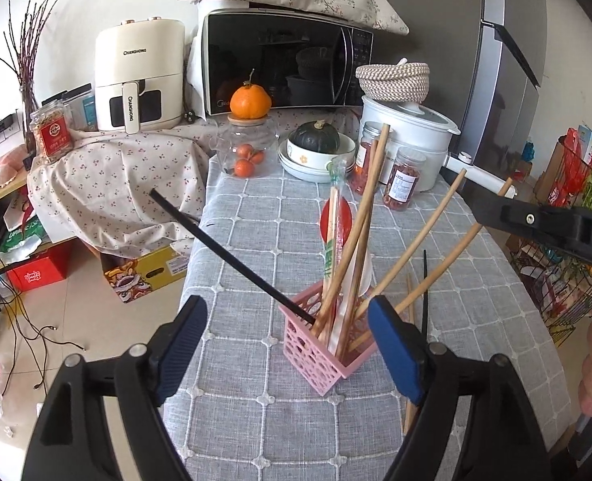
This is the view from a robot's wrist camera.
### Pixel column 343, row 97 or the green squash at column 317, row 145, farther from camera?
pixel column 343, row 97

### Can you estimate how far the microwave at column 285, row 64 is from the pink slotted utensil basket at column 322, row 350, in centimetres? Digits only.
57.4

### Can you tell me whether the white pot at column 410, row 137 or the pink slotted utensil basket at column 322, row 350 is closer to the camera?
pink slotted utensil basket

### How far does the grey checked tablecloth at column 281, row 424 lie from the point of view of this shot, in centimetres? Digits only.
19.1

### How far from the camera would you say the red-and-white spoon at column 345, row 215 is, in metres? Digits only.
0.193

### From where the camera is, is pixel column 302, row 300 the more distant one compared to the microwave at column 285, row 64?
no

